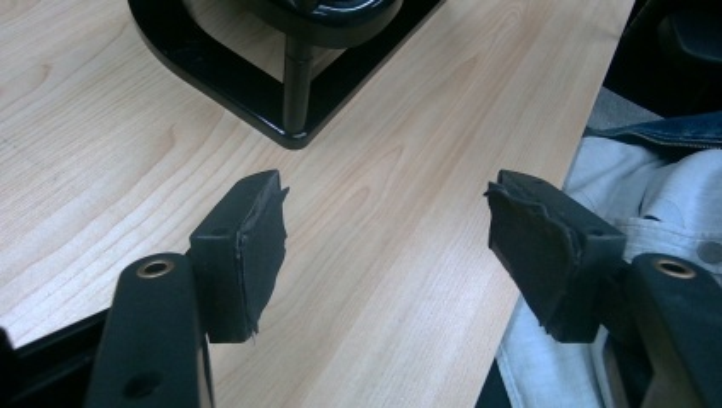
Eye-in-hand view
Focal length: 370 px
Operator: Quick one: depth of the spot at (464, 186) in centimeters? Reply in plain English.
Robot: Approximately 28.0 centimetres.
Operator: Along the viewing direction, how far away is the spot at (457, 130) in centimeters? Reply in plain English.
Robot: Roughly 30.5 centimetres.
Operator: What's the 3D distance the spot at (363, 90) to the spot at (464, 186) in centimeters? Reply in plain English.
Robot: My estimate is 11.2 centimetres.
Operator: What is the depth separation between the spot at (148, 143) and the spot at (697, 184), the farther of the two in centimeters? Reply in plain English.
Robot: Roughly 9.8 centimetres.
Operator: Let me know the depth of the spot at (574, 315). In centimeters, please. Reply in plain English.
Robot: Maybe 7.7 centimetres.
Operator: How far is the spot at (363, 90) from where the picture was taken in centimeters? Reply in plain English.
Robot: Roughly 30.2 centimetres from the viewpoint.
